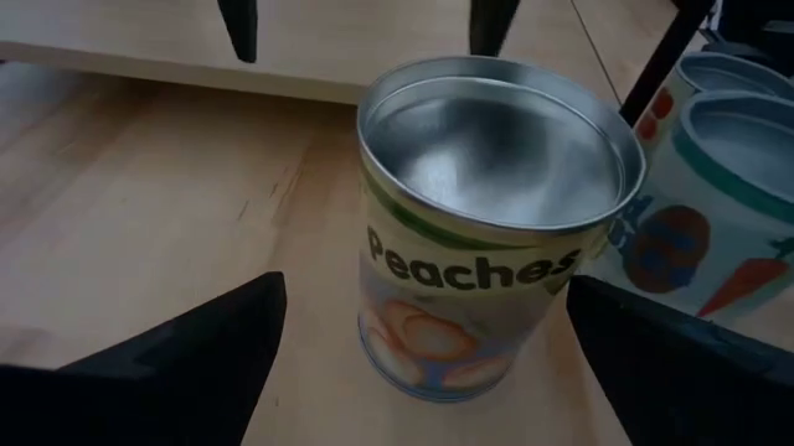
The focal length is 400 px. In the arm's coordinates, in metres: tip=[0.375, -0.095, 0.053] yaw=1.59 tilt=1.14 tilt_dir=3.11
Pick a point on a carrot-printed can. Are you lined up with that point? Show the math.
Carrot-printed can: at (733, 186)
Going straight down, the gripper lands at: (427, 328)
Error right in the image: about 0.085 m
Error up in the image: about 0.025 m
Image right, in the arm's axes = (cos(yaw), sin(yaw)) = (cos(1.59), sin(1.59)) = (-0.019, 1.000)
Image up, in the arm's axes = (-sin(yaw), cos(yaw)) = (-1.000, -0.019)
Move = error right * image right + error up * image up = 0.085 * (-0.019, 1.000) + 0.025 * (-1.000, -0.019) = (-0.027, 0.085) m
New position = tip + move = (0.375, -0.095) + (-0.027, 0.085) = (0.348, -0.010) m
Distance to move = sqrt((-0.027)^2 + 0.085^2) = 0.089 m
Lined up (within 0.02 m)? 0.089 >= 0.02, so no
